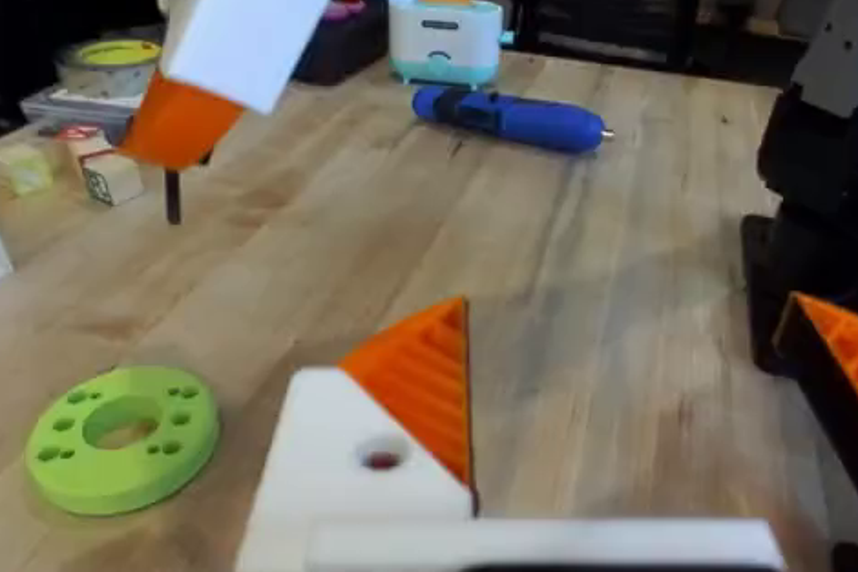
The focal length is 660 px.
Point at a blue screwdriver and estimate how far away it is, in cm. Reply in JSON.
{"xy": [546, 125], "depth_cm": 66.3}
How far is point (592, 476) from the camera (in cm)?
35.4
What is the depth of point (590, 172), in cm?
64.8
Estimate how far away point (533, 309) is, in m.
0.468
